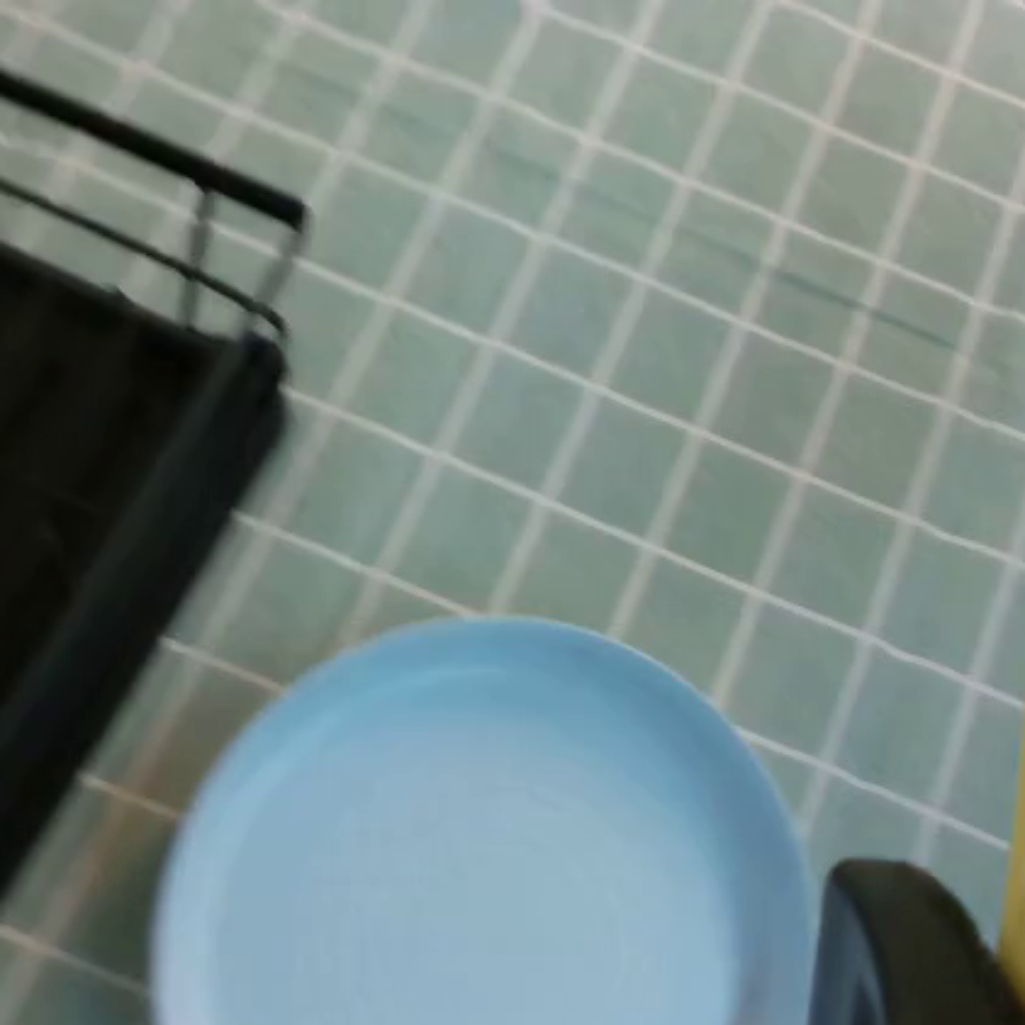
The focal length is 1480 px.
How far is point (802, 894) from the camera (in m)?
0.42
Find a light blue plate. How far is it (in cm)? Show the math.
Location: (485, 923)
Edges: (161, 893), (807, 893)
Size in pixels = 807 - 161 = 646 px
Actual size: about 18.1 cm
Depth = focal length * actual size / size in pixels = 1480 * 18.1 / 646 = 41.5 cm
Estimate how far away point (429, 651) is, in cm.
43.9
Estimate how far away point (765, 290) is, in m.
0.53
